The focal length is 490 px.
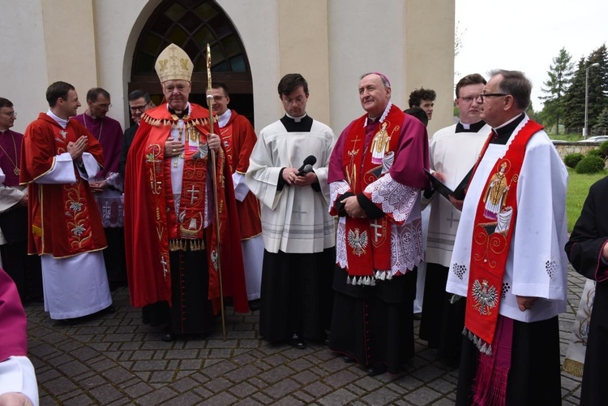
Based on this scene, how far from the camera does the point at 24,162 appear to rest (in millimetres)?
4637

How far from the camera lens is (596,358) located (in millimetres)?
2260

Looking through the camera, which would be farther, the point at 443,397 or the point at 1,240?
the point at 1,240

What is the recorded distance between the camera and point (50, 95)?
4.80 metres

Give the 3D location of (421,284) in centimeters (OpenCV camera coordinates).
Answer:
(118, 82, 493)

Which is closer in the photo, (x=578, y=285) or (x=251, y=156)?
(x=251, y=156)

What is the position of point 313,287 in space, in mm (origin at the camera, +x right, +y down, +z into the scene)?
(81, 726, 4227)

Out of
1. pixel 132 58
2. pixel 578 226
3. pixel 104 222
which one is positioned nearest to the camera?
pixel 578 226

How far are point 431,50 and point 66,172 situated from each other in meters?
4.90

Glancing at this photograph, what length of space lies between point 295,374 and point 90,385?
1.52m

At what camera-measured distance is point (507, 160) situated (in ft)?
8.80

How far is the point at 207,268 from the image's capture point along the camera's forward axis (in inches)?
174

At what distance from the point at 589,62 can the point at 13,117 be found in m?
67.9

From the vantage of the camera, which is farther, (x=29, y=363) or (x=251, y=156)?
(x=251, y=156)

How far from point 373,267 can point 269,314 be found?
115cm

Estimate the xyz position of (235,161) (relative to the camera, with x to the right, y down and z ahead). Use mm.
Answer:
(-744, -453, 5301)

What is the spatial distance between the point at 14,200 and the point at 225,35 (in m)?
3.53

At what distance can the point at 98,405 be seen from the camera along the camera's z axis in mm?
3330

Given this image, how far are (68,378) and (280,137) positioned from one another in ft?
8.31

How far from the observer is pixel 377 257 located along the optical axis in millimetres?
3506

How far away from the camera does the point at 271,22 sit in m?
6.68

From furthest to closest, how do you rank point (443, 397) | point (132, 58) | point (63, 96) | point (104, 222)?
point (132, 58) > point (104, 222) > point (63, 96) > point (443, 397)

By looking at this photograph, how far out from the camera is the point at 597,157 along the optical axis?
19.1m
